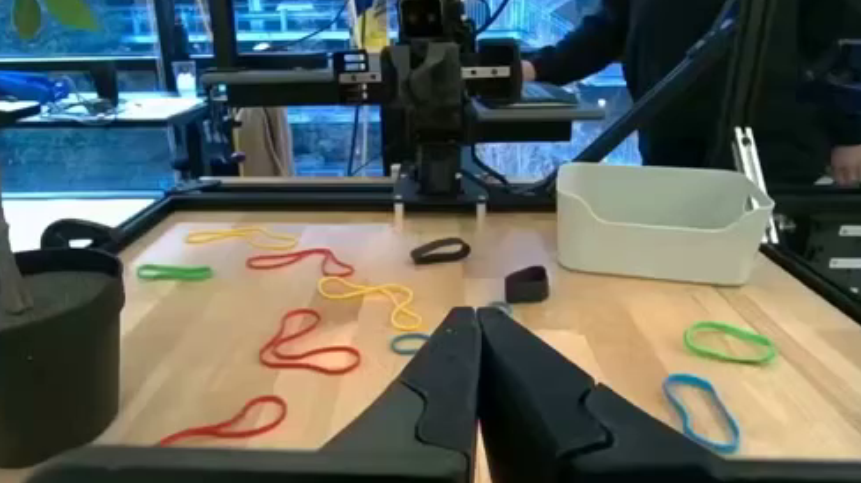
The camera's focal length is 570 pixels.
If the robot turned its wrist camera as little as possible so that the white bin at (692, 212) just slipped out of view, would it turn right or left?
left
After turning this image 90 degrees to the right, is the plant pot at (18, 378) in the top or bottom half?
top
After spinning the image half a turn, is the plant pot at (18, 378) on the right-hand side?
yes
